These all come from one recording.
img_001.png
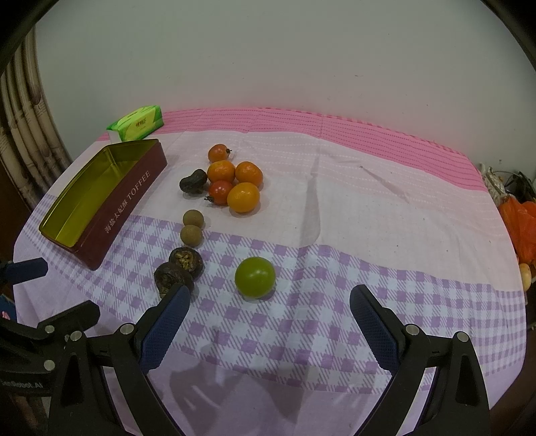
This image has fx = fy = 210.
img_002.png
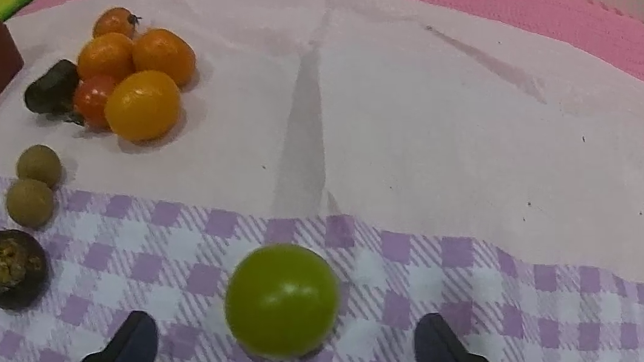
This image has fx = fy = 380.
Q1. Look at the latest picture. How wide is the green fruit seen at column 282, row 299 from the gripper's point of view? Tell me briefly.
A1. My estimate is 35 mm.

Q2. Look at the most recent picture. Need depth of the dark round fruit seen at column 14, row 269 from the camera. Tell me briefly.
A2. That's 128 mm.

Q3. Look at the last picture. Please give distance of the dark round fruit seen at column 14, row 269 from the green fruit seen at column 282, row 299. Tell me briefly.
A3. It's about 115 mm.

